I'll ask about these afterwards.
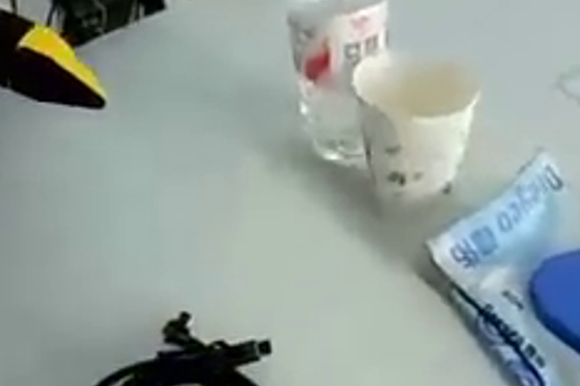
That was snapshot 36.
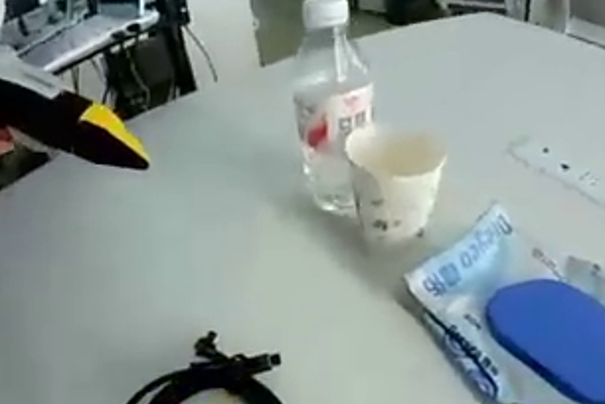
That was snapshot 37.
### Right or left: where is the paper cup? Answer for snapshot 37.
right

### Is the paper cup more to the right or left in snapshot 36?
right

